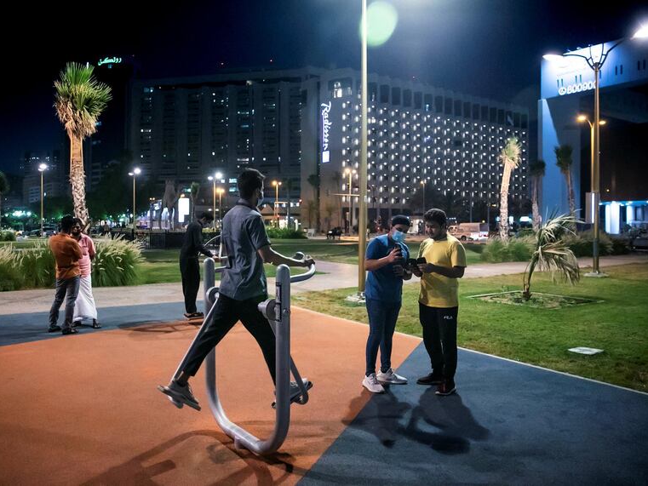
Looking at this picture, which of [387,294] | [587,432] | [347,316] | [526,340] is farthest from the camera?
[347,316]

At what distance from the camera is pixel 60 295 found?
8472mm

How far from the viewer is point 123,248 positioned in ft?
51.9

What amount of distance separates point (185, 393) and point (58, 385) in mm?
2144

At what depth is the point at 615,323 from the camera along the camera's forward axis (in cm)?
946

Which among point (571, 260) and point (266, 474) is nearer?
point (266, 474)

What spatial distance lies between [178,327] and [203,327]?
4.89m

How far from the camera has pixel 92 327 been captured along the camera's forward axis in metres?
9.02

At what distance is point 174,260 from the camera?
2447 centimetres

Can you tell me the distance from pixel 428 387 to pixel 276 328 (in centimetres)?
262

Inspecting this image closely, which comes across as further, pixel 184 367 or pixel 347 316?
pixel 347 316

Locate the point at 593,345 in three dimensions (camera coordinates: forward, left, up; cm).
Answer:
(784, -380, -144)

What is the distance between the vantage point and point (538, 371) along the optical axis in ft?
20.9

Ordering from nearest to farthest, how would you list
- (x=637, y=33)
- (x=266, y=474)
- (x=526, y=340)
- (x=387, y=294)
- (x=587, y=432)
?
(x=266, y=474) < (x=587, y=432) < (x=387, y=294) < (x=526, y=340) < (x=637, y=33)

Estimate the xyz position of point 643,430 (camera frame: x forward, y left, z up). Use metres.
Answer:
(4.53, -2.61, -1.53)

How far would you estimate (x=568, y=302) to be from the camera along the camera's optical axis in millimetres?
11902

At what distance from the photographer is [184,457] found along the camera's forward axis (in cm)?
403

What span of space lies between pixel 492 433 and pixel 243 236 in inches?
100

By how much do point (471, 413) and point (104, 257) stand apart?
12568 millimetres

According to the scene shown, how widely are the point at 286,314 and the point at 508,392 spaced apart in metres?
2.96

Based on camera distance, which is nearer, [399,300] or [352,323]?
[399,300]

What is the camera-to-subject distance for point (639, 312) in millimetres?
10628

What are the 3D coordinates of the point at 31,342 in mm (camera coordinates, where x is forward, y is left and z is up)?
(7827, 4116, -1404)
